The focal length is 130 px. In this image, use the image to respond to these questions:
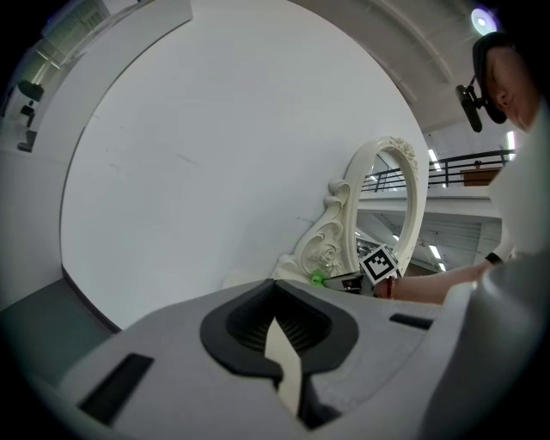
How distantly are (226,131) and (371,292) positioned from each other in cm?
58.0

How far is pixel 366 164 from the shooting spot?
1.288 ft

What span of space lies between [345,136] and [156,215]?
0.723 m

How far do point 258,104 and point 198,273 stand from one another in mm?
588

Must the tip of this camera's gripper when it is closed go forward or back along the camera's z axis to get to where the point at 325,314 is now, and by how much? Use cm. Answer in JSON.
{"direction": "back", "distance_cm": 5.3}

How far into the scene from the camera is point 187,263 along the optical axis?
13.53 inches

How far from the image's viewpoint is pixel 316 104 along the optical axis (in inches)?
15.43

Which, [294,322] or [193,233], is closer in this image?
[294,322]

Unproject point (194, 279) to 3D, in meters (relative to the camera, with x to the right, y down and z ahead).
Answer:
(-0.257, 0.199, 0.350)

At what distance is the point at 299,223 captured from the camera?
1.342ft

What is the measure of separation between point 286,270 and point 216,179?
1.118ft

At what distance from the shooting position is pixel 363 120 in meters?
0.441

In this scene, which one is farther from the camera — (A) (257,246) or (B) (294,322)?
(A) (257,246)

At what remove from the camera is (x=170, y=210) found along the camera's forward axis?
0.325 meters

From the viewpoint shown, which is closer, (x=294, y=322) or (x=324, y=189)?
(x=294, y=322)

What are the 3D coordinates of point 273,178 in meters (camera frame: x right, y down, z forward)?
(-0.006, -0.119, 0.382)

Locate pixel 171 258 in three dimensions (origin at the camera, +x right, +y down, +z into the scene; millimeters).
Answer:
(-326, 129, 332)

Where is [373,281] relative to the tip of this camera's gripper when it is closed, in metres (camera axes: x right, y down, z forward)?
(0.201, 0.084, 0.112)

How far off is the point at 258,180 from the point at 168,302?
0.533 m

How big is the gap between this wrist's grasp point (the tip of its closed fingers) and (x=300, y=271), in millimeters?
300

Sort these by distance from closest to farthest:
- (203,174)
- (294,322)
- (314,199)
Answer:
(294,322) → (203,174) → (314,199)

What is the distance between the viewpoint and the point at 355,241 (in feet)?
1.318

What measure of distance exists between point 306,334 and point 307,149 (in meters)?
0.459

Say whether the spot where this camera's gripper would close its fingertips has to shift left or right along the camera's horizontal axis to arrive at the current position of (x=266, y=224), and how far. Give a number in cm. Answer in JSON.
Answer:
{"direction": "left", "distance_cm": 3.4}

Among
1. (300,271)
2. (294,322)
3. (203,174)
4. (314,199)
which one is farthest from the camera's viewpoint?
(314,199)

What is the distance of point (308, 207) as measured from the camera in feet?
1.352

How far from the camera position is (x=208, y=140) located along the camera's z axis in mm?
333
